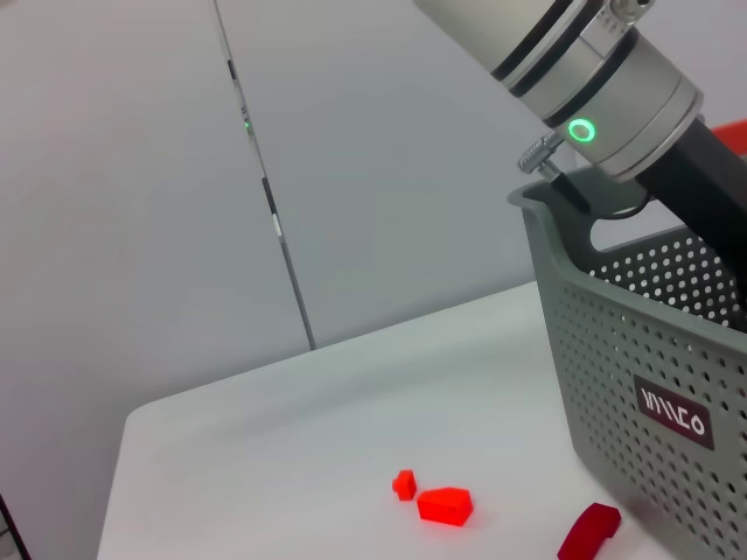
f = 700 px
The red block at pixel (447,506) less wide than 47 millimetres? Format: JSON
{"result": true}
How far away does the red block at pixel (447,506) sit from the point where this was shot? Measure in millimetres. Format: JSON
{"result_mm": 480}
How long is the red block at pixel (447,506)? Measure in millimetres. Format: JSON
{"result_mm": 37}
